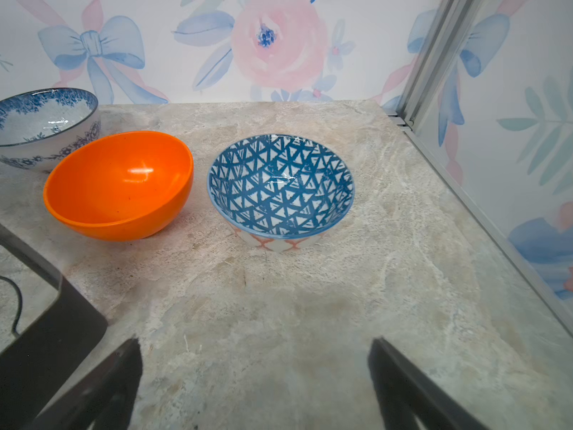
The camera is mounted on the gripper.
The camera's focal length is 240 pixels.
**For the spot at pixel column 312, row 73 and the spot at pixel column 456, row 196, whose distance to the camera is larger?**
spot at pixel column 312, row 73

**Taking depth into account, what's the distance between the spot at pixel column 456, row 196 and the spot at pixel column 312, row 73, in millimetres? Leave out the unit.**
267

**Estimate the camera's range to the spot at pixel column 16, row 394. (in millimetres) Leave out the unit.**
102

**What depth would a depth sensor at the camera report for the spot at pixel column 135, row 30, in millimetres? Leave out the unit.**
317

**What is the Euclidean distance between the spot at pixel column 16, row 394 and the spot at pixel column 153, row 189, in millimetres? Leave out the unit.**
150

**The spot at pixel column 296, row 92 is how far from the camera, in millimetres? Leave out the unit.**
418

